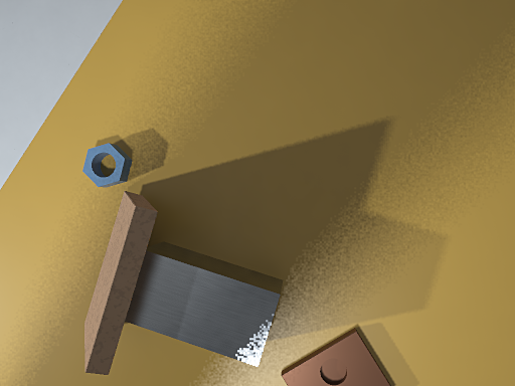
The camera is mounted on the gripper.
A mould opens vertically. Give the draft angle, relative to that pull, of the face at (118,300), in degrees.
63
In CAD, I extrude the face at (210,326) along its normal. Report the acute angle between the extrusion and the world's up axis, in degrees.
0
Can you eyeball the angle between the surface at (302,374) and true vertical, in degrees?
90
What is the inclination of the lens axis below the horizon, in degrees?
85
